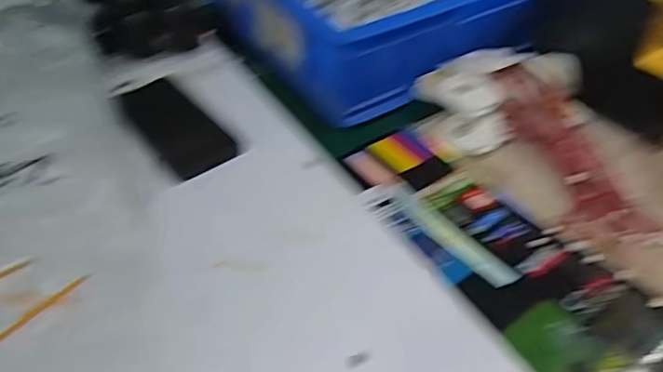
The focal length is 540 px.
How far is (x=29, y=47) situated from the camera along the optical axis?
56.8cm

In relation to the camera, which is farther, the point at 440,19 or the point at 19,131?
the point at 440,19

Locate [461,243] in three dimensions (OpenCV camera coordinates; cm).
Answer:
(11.4, 5.0, 47.4)

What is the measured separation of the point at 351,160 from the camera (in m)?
0.549

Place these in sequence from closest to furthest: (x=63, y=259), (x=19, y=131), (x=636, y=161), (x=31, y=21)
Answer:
(x=63, y=259), (x=19, y=131), (x=636, y=161), (x=31, y=21)

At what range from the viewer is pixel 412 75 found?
616 millimetres

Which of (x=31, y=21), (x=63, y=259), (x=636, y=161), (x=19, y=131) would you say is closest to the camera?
(x=63, y=259)

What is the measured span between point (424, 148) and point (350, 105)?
101 mm

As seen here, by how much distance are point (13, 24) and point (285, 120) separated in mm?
320

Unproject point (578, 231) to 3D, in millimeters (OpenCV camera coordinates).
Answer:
(215, 39, 471)

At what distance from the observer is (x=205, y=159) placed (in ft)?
1.697

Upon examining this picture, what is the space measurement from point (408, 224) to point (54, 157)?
0.302 meters

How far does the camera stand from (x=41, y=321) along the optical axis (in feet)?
1.181

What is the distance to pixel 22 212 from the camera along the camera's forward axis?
0.378 meters

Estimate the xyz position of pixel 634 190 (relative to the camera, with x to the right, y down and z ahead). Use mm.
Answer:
(285, 4, 508)

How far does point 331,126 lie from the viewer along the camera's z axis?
60.2 cm

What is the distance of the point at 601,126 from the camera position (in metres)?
0.568

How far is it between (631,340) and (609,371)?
3.4cm

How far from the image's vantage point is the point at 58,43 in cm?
58.6

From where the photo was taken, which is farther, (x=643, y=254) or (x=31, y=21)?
(x=31, y=21)

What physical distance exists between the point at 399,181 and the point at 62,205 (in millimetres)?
294

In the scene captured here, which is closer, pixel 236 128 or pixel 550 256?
pixel 550 256

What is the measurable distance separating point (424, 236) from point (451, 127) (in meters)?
0.136
